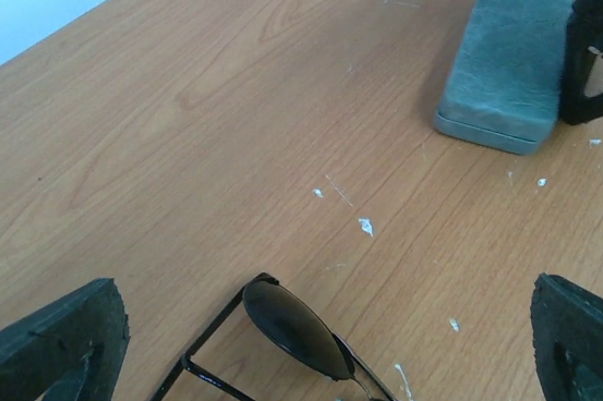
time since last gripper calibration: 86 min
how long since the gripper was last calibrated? 86 min
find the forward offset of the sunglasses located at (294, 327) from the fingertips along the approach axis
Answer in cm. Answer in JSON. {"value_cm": 6.7}
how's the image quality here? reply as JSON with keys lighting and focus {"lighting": "soft and fairly even", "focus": "slightly soft"}
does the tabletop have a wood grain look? Yes, it does.
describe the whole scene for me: A wood-grain tabletop with a few pale scuffs or chips is seen from between two dark gripper fingers. A pair of dark sunglasses is partly in view at the bottom, and a grey-blue oblong case sits at the upper right next to something black. The top left corner shows a pale blue area past the table edge.
